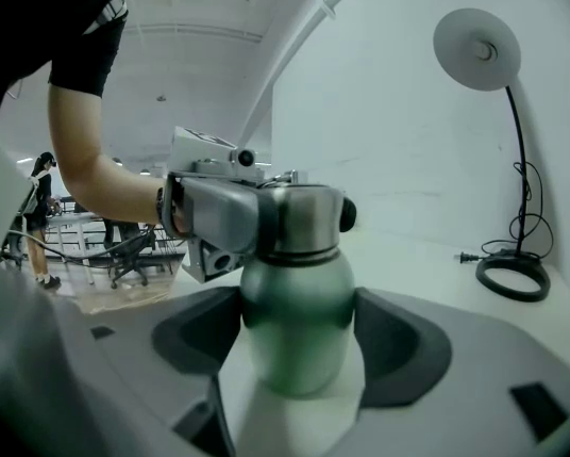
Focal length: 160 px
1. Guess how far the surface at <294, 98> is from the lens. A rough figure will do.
99 centimetres
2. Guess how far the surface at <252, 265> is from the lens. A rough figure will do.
8 centimetres
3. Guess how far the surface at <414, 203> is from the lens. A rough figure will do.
40 centimetres
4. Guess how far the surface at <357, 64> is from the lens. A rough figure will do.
45 centimetres
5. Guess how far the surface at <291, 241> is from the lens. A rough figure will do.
7 centimetres
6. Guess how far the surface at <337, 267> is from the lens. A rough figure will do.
8 centimetres
